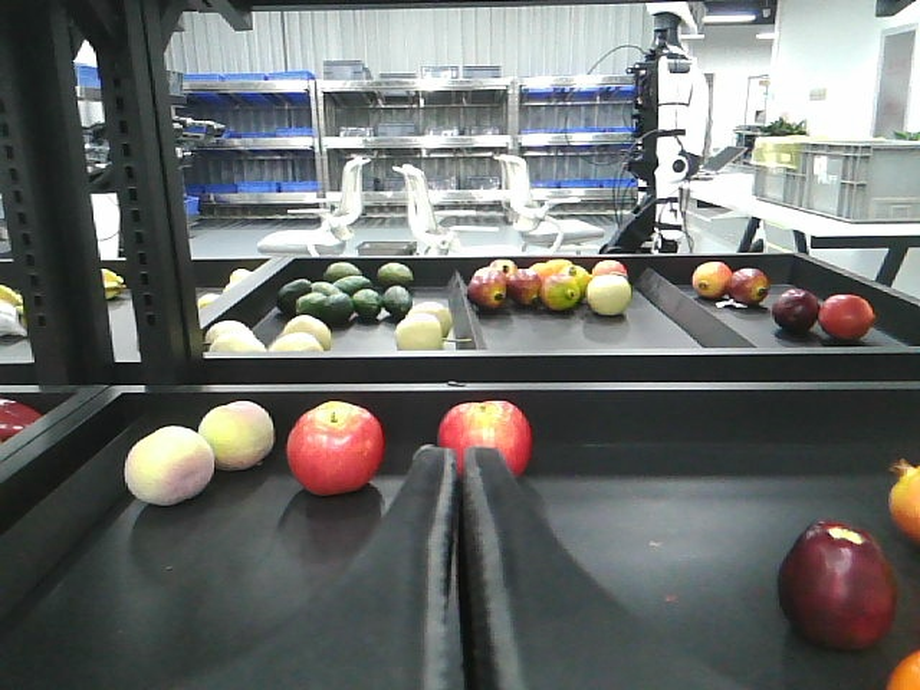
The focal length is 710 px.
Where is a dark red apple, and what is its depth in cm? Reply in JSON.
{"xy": [837, 582], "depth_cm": 49.4}
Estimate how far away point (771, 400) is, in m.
0.836
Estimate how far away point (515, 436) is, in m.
0.728
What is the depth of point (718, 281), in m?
1.475
